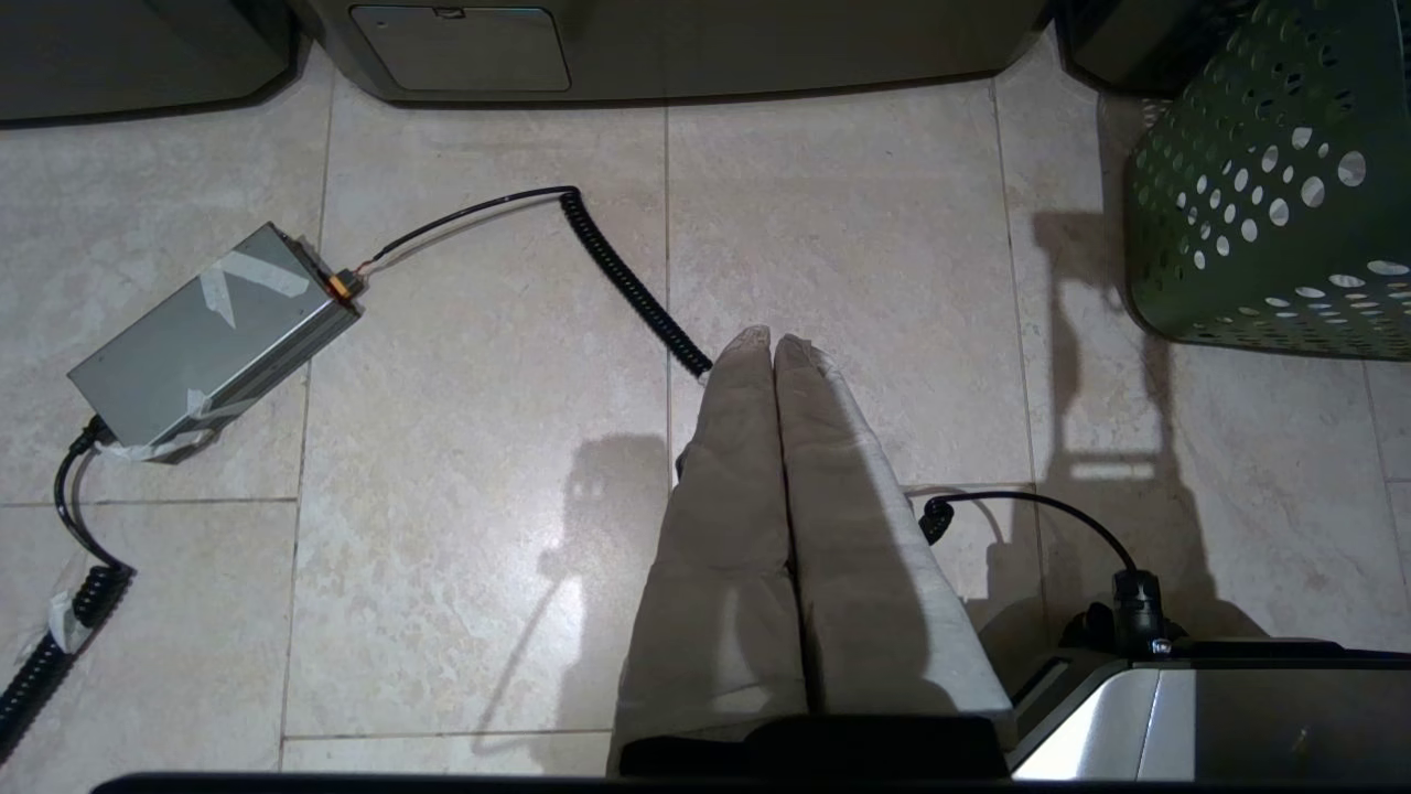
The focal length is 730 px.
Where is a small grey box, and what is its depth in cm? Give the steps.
Position in the image: (173, 378)
Edges: (109, 427), (319, 267)
Size in pixels = sqrt((319 - 109)**2 + (427 - 267)**2) = 264 px
True size ~ 21.8 cm
Distance = focal length * true size / size in pixels = 730 * 21.8 / 264 = 60.3 cm
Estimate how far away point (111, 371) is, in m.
0.614
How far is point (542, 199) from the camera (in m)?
0.698
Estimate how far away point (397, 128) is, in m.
0.708
